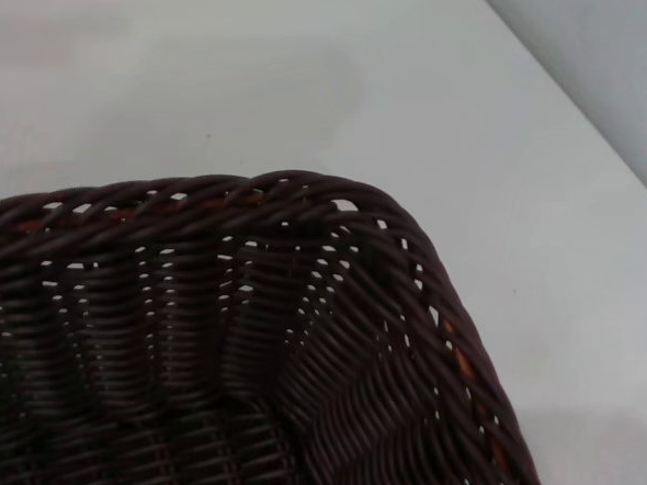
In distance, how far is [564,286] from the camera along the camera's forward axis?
0.315 meters

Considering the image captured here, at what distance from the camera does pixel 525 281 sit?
1.018 feet

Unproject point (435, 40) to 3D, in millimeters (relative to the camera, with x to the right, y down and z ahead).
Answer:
(60, -108, 356)

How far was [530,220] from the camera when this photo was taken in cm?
32.5

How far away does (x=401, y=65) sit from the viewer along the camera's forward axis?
0.343 m

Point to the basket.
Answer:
[243, 311]

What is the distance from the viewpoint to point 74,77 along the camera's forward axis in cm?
29.7

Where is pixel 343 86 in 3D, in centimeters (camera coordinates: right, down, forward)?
(1.0, -7.7, 32.9)

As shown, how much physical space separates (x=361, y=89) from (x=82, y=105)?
0.131 metres

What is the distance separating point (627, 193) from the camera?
1.145 feet

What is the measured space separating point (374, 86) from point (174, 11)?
10.3cm

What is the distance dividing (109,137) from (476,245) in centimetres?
17.2

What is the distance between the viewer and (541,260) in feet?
1.041

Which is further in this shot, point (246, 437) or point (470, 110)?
point (470, 110)

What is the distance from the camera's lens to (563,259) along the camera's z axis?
0.321 metres

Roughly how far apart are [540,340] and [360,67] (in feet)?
0.520

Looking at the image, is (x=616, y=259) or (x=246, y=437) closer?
(x=246, y=437)
